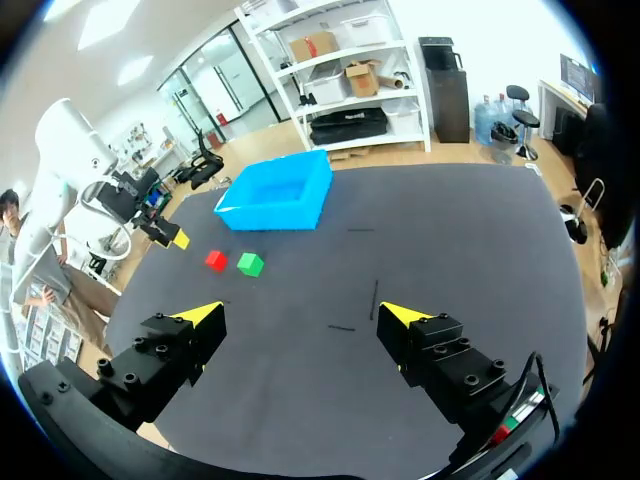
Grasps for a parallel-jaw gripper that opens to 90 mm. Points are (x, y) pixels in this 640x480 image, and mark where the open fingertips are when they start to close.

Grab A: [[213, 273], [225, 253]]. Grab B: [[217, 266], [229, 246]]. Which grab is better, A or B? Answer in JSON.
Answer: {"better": "A", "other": "finger_hits_object"}

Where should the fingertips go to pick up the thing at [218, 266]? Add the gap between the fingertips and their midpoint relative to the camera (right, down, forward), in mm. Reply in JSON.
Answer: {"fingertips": [[210, 273], [227, 252]], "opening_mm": 58, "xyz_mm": [-188, 63, 418]}

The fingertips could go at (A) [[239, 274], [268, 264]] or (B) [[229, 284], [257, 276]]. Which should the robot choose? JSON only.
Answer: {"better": "A", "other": "slips"}

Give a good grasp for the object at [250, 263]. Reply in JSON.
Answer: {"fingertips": [[246, 282], [259, 253]]}

